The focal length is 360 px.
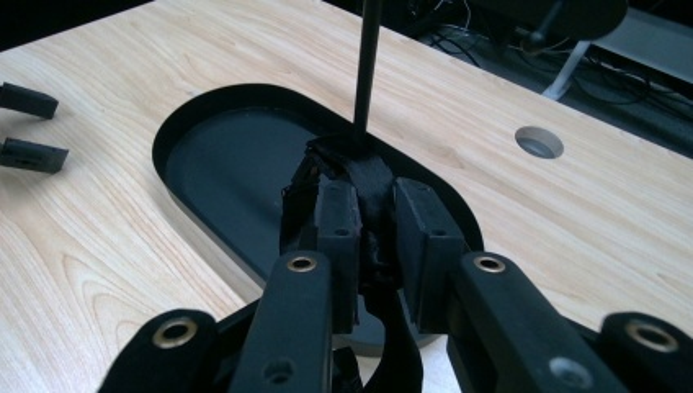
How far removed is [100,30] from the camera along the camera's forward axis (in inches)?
18.16

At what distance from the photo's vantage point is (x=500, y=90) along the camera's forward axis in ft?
1.38

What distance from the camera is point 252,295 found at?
250mm

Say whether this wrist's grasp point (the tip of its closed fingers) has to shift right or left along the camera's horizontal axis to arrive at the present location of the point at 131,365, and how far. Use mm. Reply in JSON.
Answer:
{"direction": "left", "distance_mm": 40}

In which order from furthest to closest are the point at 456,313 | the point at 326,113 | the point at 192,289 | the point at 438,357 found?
the point at 326,113
the point at 192,289
the point at 438,357
the point at 456,313

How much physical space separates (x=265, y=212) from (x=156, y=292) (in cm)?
9.7

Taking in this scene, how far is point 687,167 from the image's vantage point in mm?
357

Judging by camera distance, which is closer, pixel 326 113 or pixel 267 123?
pixel 326 113

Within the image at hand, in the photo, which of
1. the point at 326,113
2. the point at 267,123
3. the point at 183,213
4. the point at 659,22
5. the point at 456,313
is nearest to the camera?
the point at 456,313

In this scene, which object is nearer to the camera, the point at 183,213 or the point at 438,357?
the point at 438,357

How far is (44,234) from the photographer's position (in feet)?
0.89

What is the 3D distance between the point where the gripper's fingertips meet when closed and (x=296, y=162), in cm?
22.6

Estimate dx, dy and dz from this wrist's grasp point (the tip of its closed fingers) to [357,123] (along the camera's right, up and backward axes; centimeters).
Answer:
(-0.1, 5.9, -14.4)

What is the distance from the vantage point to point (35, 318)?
232 millimetres

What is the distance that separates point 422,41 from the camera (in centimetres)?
170.7

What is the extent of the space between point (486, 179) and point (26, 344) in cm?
36.5

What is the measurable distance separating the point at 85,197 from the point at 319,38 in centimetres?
33.2

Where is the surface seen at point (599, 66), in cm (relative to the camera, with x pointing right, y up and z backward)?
(120.2, 61.6, -167.4)

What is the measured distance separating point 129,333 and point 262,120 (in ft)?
0.72

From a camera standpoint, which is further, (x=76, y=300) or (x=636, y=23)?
(x=636, y=23)

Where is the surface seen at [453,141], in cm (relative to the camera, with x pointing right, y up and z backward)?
(10.9, 5.5, -36.1)

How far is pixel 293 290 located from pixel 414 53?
0.46 meters

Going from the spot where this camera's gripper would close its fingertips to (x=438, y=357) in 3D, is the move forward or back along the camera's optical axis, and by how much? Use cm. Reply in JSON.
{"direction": "forward", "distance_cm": 11.8}

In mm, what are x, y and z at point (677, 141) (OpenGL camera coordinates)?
(1310, 215, -1395)

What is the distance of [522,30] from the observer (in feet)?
5.99

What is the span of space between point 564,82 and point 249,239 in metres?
1.58

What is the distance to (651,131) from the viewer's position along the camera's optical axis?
1.42 meters
